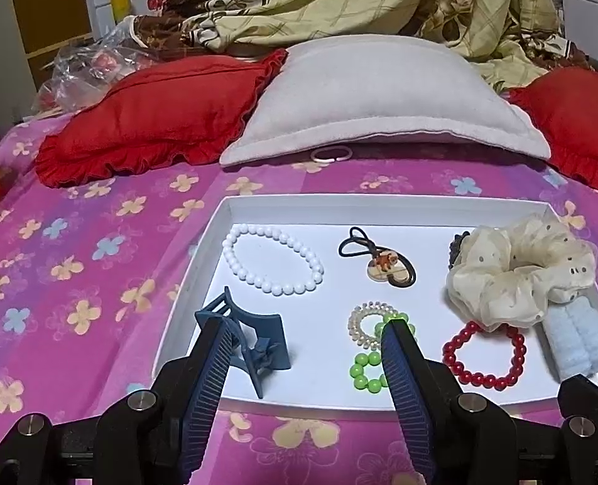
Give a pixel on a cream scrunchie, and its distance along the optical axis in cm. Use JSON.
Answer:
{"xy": [523, 276], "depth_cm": 25.3}

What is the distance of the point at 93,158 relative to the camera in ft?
1.69

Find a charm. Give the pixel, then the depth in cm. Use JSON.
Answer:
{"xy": [377, 257], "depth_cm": 33.8}

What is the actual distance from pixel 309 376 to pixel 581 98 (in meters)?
0.57

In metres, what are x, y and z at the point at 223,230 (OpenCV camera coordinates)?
(-0.075, -0.012, 0.378)

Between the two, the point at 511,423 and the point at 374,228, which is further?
the point at 374,228

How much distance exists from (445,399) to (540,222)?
0.27 metres

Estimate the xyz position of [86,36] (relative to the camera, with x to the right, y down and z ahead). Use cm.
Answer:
(-73.2, -70.6, 104.7)

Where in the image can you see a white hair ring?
[331, 154]

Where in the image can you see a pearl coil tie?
(363, 320)

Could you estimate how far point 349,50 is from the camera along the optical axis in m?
0.51

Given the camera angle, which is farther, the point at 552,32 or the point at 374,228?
the point at 552,32

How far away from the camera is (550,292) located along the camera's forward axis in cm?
24.3

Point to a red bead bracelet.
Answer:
(483,354)

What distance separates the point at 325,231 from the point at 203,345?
0.28 metres

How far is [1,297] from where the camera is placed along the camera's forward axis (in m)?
0.34

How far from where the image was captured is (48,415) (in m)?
0.24

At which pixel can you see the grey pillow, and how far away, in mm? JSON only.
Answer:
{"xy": [385, 103], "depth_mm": 446}

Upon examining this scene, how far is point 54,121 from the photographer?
0.70 m

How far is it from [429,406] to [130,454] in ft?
0.21

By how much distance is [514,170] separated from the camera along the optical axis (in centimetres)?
44.4

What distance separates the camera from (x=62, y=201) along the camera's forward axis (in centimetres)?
47.7

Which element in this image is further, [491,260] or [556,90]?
[556,90]
